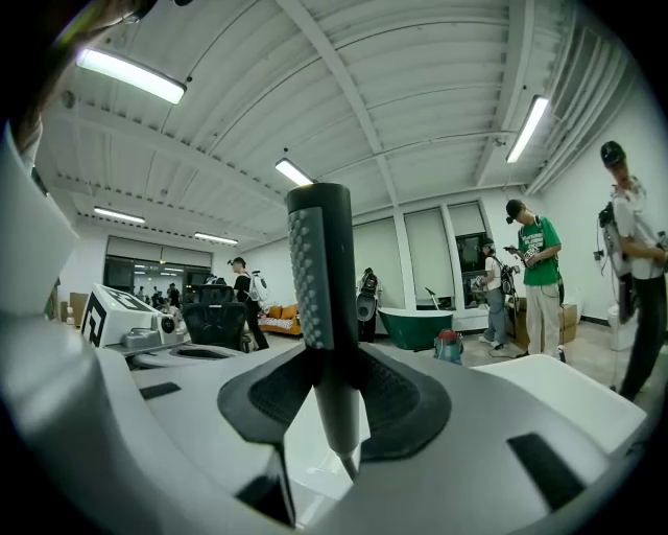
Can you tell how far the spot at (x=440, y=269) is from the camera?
Approximately 112.2 inches
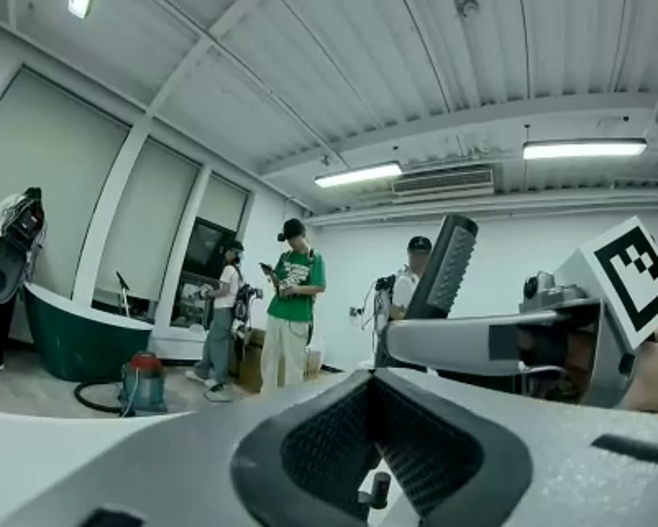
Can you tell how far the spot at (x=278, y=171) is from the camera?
Approximately 130.5 inches
